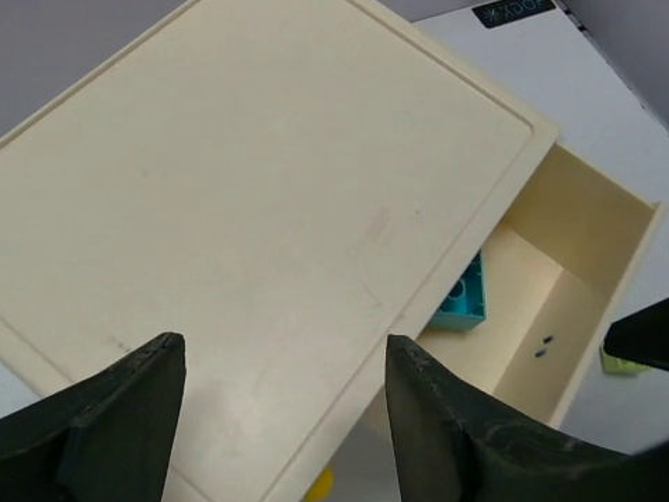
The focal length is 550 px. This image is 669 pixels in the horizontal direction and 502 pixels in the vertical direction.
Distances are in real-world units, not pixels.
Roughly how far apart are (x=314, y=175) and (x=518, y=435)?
15.9 cm

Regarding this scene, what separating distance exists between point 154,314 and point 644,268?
50.3 centimetres

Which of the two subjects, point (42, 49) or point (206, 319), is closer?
point (206, 319)

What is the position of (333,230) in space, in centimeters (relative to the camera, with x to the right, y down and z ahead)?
(-0.1, -0.8, 21.5)

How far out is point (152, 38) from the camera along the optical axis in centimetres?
23.6

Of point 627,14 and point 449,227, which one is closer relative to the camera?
point 449,227

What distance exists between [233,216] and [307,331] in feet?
0.172

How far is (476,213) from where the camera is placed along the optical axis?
0.231 meters

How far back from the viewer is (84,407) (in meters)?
0.088

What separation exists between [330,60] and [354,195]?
0.229 ft

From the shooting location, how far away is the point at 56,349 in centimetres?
17.4

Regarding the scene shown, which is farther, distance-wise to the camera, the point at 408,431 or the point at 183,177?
the point at 183,177

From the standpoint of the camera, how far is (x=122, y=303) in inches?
7.31

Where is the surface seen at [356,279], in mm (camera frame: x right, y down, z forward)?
(8, 11, 207)

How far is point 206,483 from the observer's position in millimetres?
166

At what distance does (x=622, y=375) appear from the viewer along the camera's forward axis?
0.484m

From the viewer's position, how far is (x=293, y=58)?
0.814ft

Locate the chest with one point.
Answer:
(229, 209)
